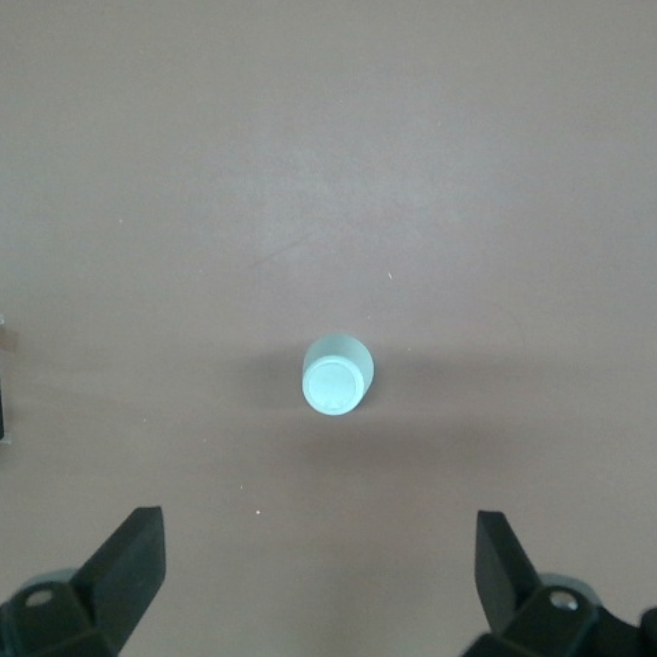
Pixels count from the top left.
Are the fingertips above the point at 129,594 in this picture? yes
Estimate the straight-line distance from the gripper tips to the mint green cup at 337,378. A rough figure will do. 12 in
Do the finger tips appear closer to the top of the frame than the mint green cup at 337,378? no
